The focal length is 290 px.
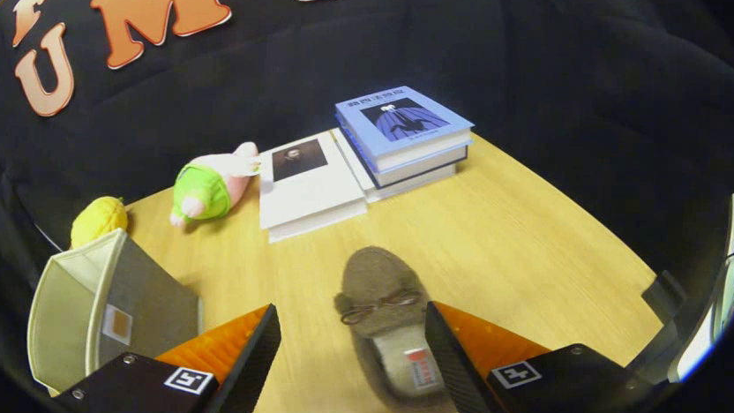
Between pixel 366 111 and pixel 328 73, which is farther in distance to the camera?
pixel 328 73

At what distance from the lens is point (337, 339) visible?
0.283 meters

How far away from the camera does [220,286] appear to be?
0.370 meters

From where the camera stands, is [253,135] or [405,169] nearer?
[405,169]

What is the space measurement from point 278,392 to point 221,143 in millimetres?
698

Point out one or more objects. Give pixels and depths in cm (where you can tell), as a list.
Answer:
- yellow toy (98, 218)
- white book (308, 187): 46.1 cm
- wooden table (528, 248): 31.9 cm
- storage box (105, 311)
- grey-brown slipper-style shoe (387, 311): 22.6 cm

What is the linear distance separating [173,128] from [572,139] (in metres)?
1.158

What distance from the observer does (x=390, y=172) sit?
406mm

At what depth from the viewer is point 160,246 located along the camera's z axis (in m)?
0.465

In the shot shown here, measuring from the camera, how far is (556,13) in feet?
1.606

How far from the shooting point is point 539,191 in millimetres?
389

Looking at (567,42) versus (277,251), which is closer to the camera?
(277,251)

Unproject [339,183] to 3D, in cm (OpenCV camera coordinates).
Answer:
(-4.3, -4.0, 45.1)

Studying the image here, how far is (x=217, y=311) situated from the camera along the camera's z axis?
1.099 ft

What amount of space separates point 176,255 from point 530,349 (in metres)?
0.539

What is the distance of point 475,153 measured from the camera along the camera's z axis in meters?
0.497

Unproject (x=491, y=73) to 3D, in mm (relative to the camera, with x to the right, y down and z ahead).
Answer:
(412, -482, 781)

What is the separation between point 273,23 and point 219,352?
2.445 feet
